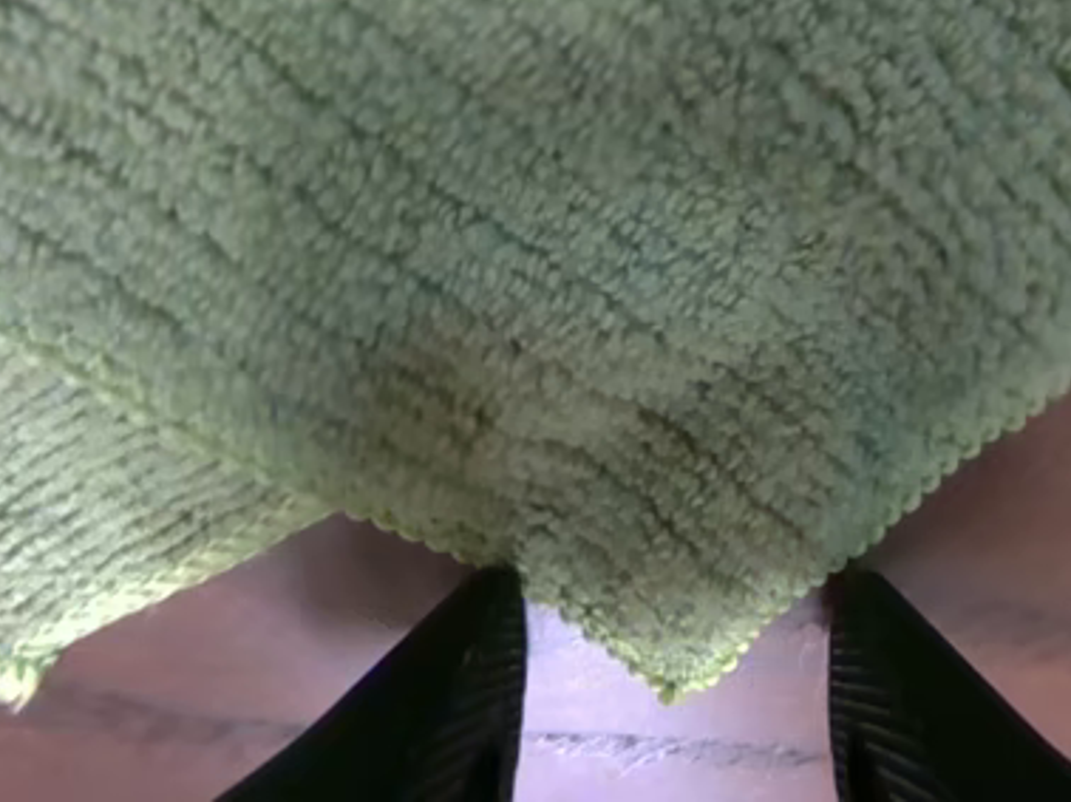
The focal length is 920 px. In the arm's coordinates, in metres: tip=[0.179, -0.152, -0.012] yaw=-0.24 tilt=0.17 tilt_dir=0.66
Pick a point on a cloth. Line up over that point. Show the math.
Cloth: pixel (508, 165)
Going straight down, the gripper lands at: (660, 614)
Gap right in the picture: about -0.014 m
Gap up in the picture: about 0.047 m
Picture right, in the arm's axes = (cos(yaw), sin(yaw)) = (cos(-0.24), sin(-0.24)) = (0.971, -0.238)
Picture up, in the arm's axes = (-sin(yaw), cos(yaw)) = (0.238, 0.971)
Move = gap right * picture right + gap up * picture up = -0.014 * (0.971, -0.238) + 0.047 * (0.238, 0.971) = (-0.002, 0.049) m
New position = tip + move = (0.179, -0.152) + (-0.002, 0.049) = (0.177, -0.103) m
Distance to move = sqrt((-0.002)^2 + 0.049^2) = 0.049 m
Lined up to begin with (within 0.02 m)? 0.049 >= 0.02, so no
